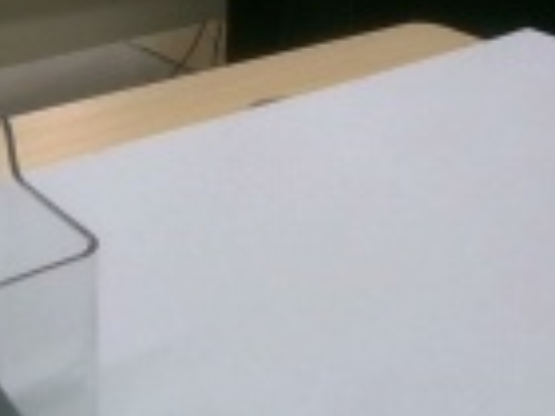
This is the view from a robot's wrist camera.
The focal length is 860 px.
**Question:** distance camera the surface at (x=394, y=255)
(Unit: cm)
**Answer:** The camera is 37.2 centimetres from the surface at (x=394, y=255).

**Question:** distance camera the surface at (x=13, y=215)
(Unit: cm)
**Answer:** The camera is 22.2 centimetres from the surface at (x=13, y=215).

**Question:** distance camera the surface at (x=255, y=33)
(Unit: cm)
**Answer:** The camera is 157.2 centimetres from the surface at (x=255, y=33).

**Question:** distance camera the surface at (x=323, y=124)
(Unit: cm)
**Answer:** The camera is 48.6 centimetres from the surface at (x=323, y=124).

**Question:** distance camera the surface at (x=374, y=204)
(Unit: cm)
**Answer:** The camera is 41.1 centimetres from the surface at (x=374, y=204).

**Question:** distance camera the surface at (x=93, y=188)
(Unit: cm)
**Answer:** The camera is 39.9 centimetres from the surface at (x=93, y=188).

